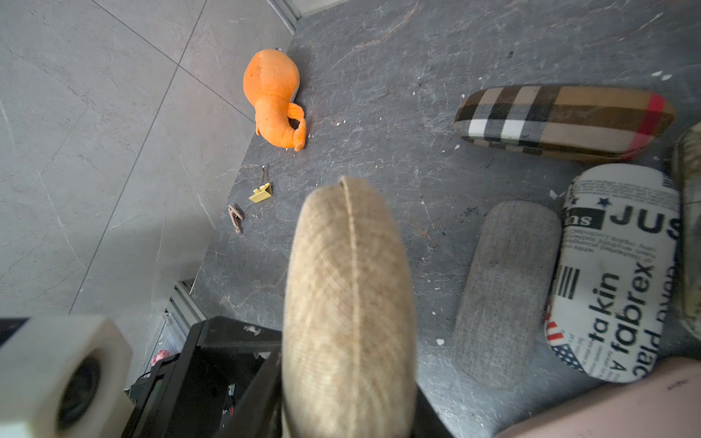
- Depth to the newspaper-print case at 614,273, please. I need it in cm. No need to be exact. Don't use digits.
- Eighteen centimetres
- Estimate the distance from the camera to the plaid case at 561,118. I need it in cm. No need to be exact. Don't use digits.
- Twenty-three centimetres
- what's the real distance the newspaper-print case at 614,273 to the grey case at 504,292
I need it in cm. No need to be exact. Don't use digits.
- Seven centimetres
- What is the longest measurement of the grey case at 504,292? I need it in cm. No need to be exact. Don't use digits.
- Sixteen centimetres
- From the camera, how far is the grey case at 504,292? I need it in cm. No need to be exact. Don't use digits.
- Twenty-two centimetres
